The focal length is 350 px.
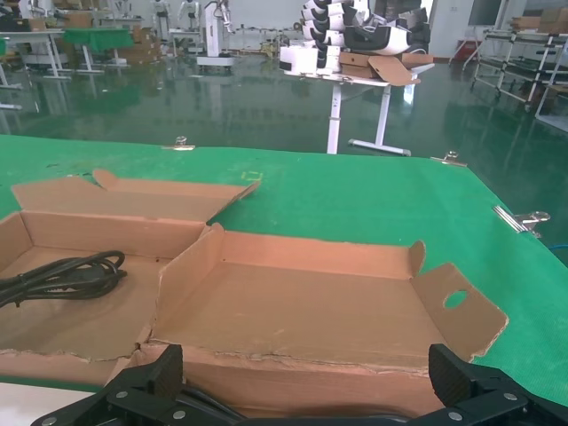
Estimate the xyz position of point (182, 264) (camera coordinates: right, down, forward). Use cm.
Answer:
(-9.0, 4.4, 30.4)

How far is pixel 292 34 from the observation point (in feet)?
15.544

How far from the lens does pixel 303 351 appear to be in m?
0.287

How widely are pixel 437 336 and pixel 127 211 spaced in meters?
0.375

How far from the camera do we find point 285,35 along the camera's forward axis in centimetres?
471.7

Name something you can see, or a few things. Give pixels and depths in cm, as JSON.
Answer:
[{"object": "lid", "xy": [293, 306], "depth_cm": 34.1}]

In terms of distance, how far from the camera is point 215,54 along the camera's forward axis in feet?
14.908

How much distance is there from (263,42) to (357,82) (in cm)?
381.1

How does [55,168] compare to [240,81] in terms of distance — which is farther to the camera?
[240,81]

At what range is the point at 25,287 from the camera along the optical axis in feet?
1.027

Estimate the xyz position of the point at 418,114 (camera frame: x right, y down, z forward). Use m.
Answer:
(1.265, -0.959, 3.302)

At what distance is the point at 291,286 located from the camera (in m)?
0.374

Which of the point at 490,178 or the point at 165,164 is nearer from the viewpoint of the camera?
the point at 165,164

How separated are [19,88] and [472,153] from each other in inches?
182.29

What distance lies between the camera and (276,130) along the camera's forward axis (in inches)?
109.95

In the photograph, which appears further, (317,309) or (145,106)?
(145,106)

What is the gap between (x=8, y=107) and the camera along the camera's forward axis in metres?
3.280

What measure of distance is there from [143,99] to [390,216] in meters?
3.624
